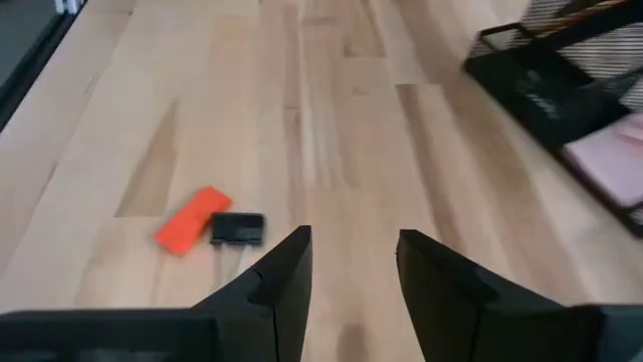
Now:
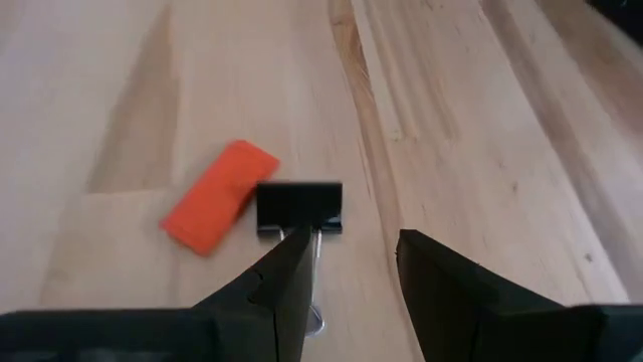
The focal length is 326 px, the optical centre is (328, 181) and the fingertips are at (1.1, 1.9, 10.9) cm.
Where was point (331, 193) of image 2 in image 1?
[256, 220]
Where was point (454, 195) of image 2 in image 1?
[345, 225]
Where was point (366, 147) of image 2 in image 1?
[292, 193]
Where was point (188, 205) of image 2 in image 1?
[172, 226]
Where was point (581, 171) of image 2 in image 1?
[443, 213]
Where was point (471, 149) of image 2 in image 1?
[365, 195]
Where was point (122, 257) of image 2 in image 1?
[131, 256]
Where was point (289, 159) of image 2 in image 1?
[239, 199]
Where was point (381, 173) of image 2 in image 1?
[298, 210]
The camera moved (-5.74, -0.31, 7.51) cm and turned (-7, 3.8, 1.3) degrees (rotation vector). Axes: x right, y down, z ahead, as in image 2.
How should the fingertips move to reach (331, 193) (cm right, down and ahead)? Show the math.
Match in image 1: (256, 220)
Lens distortion: small
Corrected for the turn = (256, 220) rotated by (7, -3.8, -1.3) degrees = (234, 182)
Shift in x = 234 - 331 = -97 px
Pixels from centre = 234 - 328 = -94 px
Depth = (focal length · move right - pixels from centre · move ahead) / shift = (326 · (-5.74) - (-94) · 7.51) / (-97) = (-1871.24 - (-705.94)) / (-97) = -1165.3 / (-97) = 12.0 cm
Right of the camera = (x - centre x) · depth / focal length = (331 - 328) · 12.0 / 326 = 0.1 cm
Down from the camera = (y - centre y) · depth / focal length = (193 - 181) · 12.0 / 326 = 0.4 cm
From the fingertips = (right, down, depth) - fingertips = (0.1, 0.4, 12.0) - (1.1, 1.9, 10.9) = (-1.0, -1.5, 1.1) cm
Between the fingers? no
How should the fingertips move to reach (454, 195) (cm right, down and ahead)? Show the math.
Match in image 1: (345, 225)
Lens distortion: small
Corrected for the turn = (345, 225) rotated by (7, -3.8, -1.3) degrees = (324, 185)
Shift in x = 324 - 454 = -130 px
Pixels from centre = 324 - 328 = -4 px
Depth = (focal length · move right - pixels from centre · move ahead) / shift = (326 · (-5.74) - (-4) · 7.51) / (-130) = (-1871.24 - (-30.04)) / (-130) = -1841.2 / (-130) = 14.2 cm
Right of the camera = (x - centre x) · depth / focal length = (454 - 328) · 14.2 / 326 = 5.5 cm
Down from the camera = (y - centre y) · depth / focal length = (195 - 181) · 14.2 / 326 = 0.6 cm
From the fingertips = (right, down, depth) - fingertips = (5.5, 0.6, 14.2) - (1.1, 1.9, 10.9) = (4.4, -1.3, 3.3) cm
Between the fingers? no
